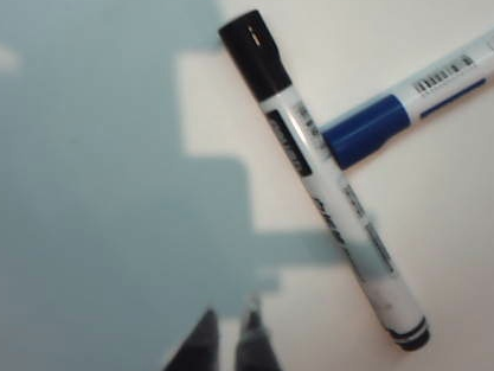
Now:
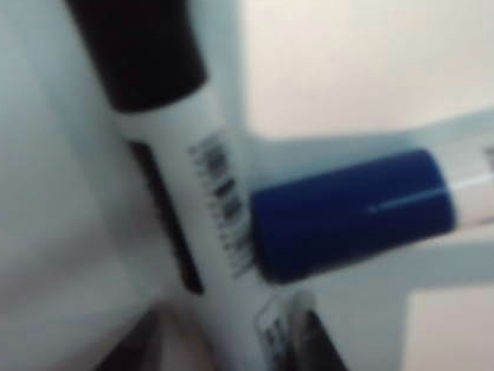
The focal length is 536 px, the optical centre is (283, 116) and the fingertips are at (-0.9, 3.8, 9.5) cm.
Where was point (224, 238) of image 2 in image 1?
[314, 144]
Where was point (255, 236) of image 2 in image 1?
[328, 145]
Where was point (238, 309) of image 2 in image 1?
[328, 178]
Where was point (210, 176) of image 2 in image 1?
[302, 117]
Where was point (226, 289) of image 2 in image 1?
[321, 168]
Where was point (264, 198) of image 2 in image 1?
[327, 133]
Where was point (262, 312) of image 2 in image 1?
[340, 179]
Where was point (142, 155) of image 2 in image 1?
[274, 117]
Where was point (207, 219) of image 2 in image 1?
[306, 137]
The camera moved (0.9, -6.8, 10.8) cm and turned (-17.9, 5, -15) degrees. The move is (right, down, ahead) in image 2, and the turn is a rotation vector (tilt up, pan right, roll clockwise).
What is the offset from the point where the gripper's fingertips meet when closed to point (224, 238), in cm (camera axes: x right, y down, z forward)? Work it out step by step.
In image 1: (314, 144)
Lens distortion: small
With the camera's turn undone = (314, 144) rotated by (17.9, -5, 15) degrees = (281, -24)
Disparity in y = -24 − 238 = -262 px
Pixels from centre = -24 − 116 = -140 px
Depth = (focal length × move down − pixels from centre × move ahead) ÷ disparity = (536 × (-6.8) − (-140) × 10.8) ÷ (-262) = (-3644.8 − (-1512)) ÷ (-262) = -2132.8 ÷ (-262) = 8.1 cm
Right of the camera = (x − centre x) × depth ÷ focal length = (224 − 283) × 8.1 ÷ 536 = -0.9 cm
Down from the camera = (y − centre y) × depth ÷ focal length = (238 − 116) × 8.1 ÷ 536 = 1.8 cm
Offset = (right, down, depth) − fingertips = (-0.9, 1.8, 8.1) − (-0.9, 3.8, 9.5) = (0.0, -2.0, -1.4) cm
Would closing now pinch that exact spot? no
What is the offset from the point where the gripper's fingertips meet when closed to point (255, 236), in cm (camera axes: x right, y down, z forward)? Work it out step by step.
In image 1: (328, 145)
Lens distortion: small
With the camera's turn undone = (328, 145) rotated by (17.9, -5, 15) degrees = (295, -19)
Disparity in y = -19 − 236 = -255 px
Pixels from centre = -19 − 116 = -135 px
Depth = (focal length × move down − pixels from centre × move ahead) ÷ disparity = (536 × (-6.8) − (-135) × 10.8) ÷ (-255) = (-3644.8 − (-1458)) ÷ (-255) = -2186.8 ÷ (-255) = 8.6 cm
Right of the camera = (x − centre x) × depth ÷ focal length = (255 − 283) × 8.6 ÷ 536 = -0.4 cm
Down from the camera = (y − centre y) × depth ÷ focal length = (236 − 116) × 8.6 ÷ 536 = 1.9 cm
Offset = (right, down, depth) − fingertips = (-0.4, 1.9, 8.6) − (-0.9, 3.8, 9.5) = (0.5, -1.9, -0.9) cm
Would closing now pinch that exact spot? no
